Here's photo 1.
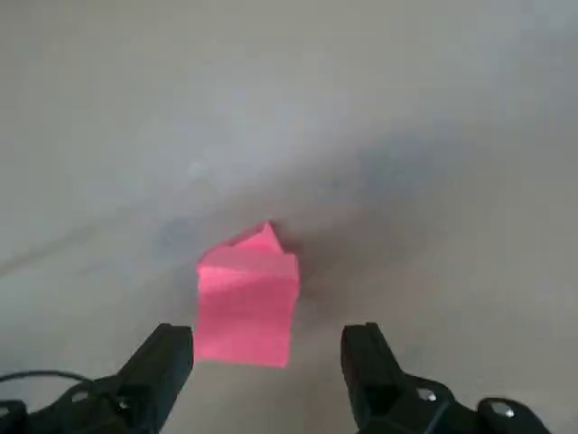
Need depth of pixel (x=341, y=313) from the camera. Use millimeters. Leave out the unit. 346
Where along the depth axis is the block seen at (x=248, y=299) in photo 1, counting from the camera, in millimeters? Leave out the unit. 215
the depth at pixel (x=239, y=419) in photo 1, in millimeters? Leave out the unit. 357
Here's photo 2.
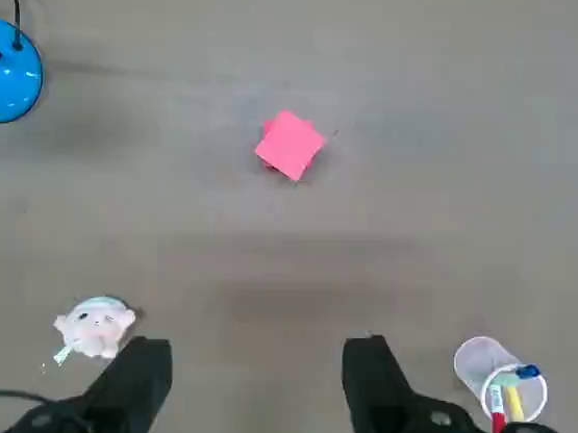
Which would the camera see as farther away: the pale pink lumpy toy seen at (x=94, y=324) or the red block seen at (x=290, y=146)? pale pink lumpy toy
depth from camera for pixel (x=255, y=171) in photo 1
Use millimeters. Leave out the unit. 323
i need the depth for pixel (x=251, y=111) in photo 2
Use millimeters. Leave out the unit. 572
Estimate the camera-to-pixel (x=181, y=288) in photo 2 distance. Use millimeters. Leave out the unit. 603
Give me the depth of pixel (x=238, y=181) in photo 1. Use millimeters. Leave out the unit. 323
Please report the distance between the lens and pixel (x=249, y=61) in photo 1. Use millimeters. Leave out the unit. 309
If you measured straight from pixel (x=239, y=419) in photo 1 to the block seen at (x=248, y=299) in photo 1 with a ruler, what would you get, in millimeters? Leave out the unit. 213
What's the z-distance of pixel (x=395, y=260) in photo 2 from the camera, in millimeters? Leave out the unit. 609
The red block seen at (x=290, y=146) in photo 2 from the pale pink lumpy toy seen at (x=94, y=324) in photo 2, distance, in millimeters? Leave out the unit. 367
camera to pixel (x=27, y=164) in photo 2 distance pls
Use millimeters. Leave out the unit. 572
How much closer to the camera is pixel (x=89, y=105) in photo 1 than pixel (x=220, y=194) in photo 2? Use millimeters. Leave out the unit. 280
